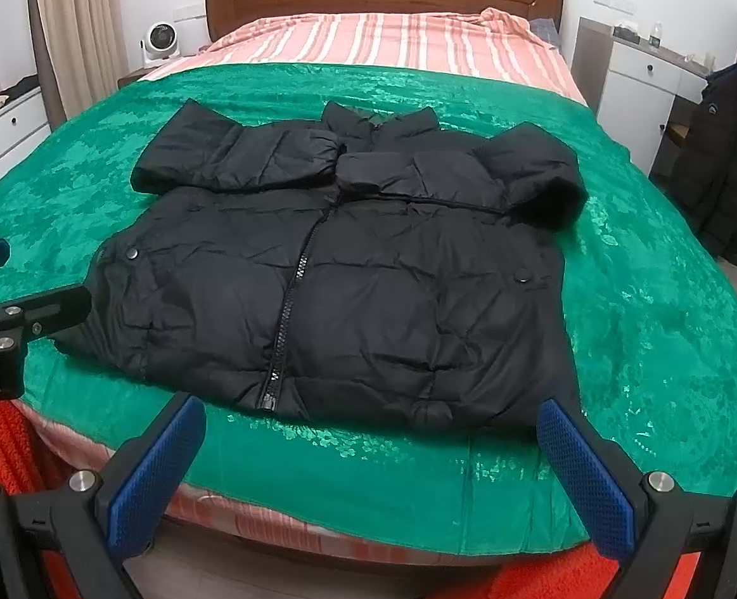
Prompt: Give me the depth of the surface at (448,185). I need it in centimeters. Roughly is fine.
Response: 46 centimeters.

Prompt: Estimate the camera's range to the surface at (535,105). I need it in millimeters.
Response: 971 millimeters.

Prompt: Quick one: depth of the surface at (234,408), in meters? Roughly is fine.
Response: 0.32 meters.

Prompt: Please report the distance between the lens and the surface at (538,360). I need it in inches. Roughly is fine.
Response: 11 inches.

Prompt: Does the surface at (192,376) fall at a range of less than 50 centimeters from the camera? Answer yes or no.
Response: Yes.

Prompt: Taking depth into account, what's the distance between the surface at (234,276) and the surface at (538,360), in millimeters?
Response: 270 millimeters.

